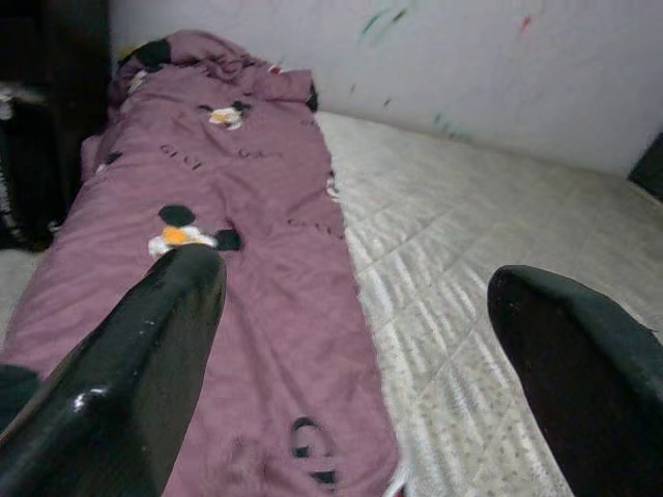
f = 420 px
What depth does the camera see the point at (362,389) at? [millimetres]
about 451 mm
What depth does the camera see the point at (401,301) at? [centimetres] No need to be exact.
about 65 cm
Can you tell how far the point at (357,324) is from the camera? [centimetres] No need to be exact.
about 55 cm
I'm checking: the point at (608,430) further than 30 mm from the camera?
yes
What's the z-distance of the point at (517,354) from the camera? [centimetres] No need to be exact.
about 9 cm
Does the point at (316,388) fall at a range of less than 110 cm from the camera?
yes
